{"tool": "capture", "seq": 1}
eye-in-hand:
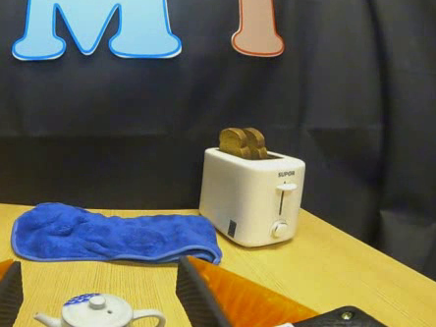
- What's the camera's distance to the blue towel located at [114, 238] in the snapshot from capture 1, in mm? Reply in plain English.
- The blue towel located at [114, 238] in the snapshot from capture 1 sits about 465 millimeters away.
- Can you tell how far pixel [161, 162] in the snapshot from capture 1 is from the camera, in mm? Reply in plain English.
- Maybe 662 millimeters.
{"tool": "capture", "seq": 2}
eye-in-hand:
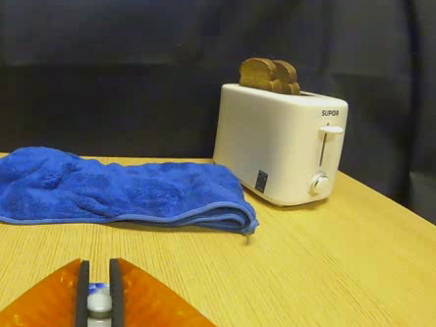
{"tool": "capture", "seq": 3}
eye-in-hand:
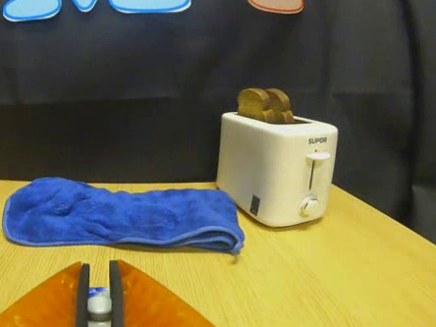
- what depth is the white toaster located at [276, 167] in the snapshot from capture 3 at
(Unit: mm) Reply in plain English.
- The camera is 431 millimeters from the white toaster located at [276, 167] in the snapshot from capture 3.
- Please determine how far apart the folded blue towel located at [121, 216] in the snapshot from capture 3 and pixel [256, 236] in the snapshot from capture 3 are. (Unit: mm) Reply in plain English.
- It comes to 192 millimeters.
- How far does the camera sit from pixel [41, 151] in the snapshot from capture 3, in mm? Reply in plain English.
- 524 millimeters, roughly.
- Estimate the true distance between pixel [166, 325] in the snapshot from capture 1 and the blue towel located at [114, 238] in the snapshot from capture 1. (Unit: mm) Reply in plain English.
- roughly 211 millimeters
